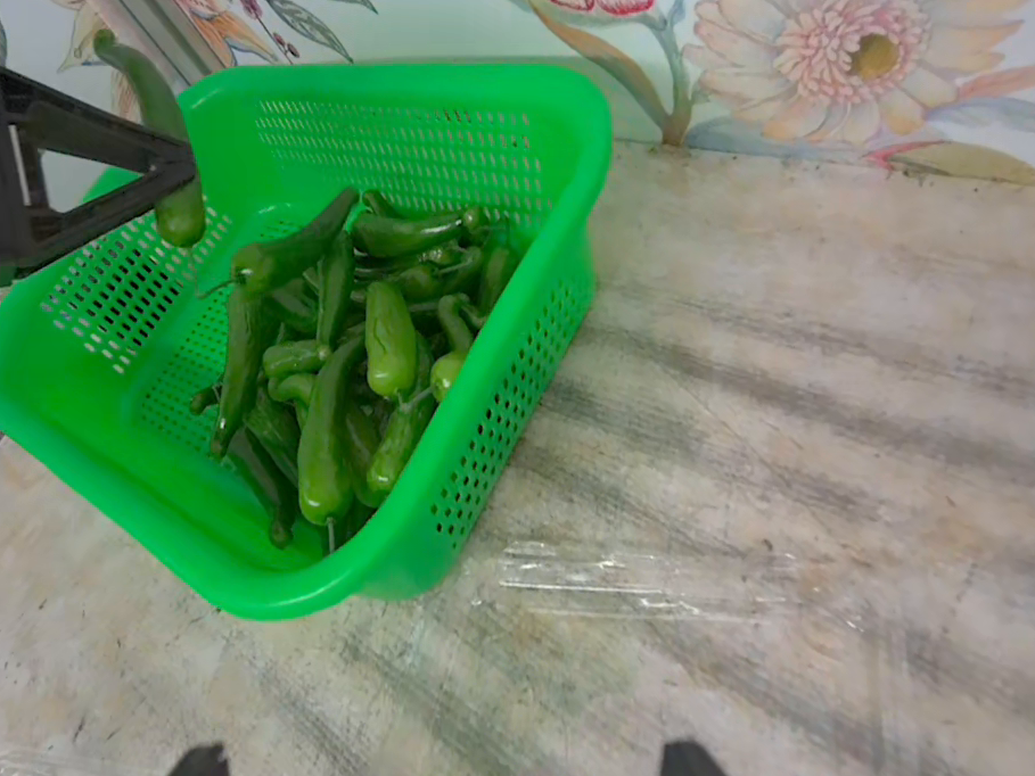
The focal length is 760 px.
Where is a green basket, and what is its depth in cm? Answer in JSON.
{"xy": [97, 357], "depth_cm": 52.9}
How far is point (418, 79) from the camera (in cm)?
40.5
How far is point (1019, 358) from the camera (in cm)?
29.1
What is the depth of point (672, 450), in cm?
33.7
